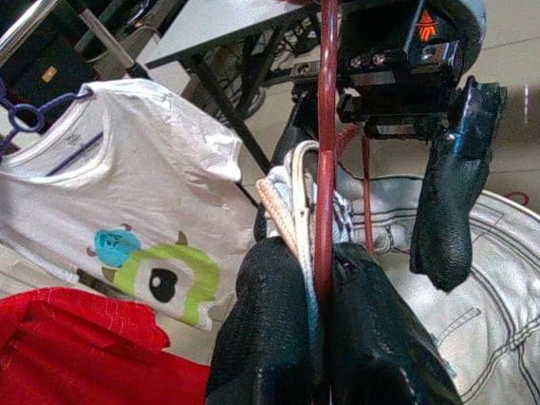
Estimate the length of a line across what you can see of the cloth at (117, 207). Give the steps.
Physical size ≈ 36.6 cm
Endpoints: (93, 275), (162, 86)
Size in pixels = √((162 − 93)² + (275 − 86)²) = 201 px
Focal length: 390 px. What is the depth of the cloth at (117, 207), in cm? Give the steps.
Distance from the camera = focal length × physical size / size in pixels = 390 × 36.6 / 201 = 71.0 cm
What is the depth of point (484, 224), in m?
0.332
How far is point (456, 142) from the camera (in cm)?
13.9
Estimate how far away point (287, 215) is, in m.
0.082
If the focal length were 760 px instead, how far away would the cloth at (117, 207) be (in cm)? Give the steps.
Distance from the camera = focal length × physical size / size in pixels = 760 × 36.6 / 201 = 138.4 cm
